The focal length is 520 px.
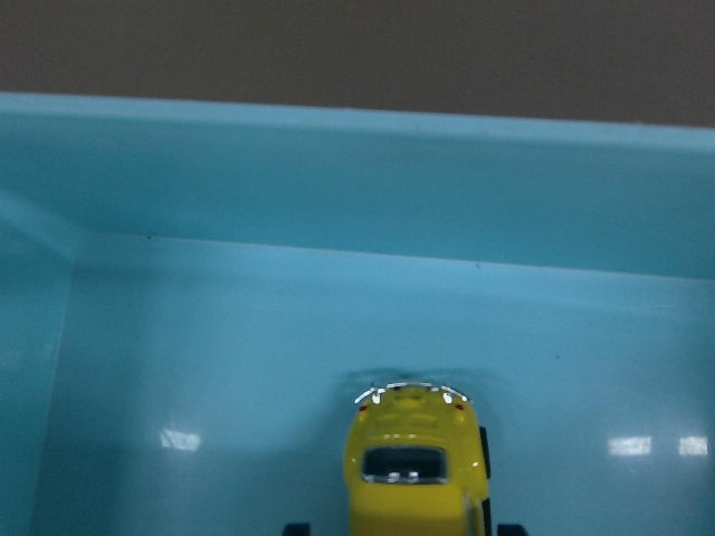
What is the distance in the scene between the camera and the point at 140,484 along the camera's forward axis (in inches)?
7.80

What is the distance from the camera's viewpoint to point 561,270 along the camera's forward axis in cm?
20.0

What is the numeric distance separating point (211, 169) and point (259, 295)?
6.7 centimetres

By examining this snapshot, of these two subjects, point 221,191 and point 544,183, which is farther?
point 221,191

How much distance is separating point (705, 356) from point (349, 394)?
13.3 cm

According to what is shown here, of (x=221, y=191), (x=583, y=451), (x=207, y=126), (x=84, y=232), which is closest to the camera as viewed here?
(x=207, y=126)

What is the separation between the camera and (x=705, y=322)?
0.632ft

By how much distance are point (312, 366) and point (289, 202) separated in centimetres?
6.7

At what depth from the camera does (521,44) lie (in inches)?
8.77

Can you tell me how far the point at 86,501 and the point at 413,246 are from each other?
161 mm

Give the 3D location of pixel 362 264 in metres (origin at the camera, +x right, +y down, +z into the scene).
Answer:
(0.002, -0.001, 0.206)

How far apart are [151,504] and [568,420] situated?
0.160 m

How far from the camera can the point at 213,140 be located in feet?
0.442

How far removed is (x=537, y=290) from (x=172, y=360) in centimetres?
14.6

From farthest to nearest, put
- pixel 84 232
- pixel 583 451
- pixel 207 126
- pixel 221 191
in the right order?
pixel 84 232 → pixel 583 451 → pixel 221 191 → pixel 207 126

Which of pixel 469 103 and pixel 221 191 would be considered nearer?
pixel 221 191

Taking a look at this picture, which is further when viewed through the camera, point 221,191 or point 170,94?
point 170,94

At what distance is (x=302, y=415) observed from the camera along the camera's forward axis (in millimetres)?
198

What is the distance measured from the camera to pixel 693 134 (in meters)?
0.118

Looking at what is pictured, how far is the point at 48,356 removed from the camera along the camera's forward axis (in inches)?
8.10

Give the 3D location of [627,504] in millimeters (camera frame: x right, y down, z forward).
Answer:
(97, 85, 184)

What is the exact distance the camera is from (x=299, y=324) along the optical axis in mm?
203

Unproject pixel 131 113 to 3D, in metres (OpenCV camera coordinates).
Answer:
(-0.056, -0.038, 0.127)
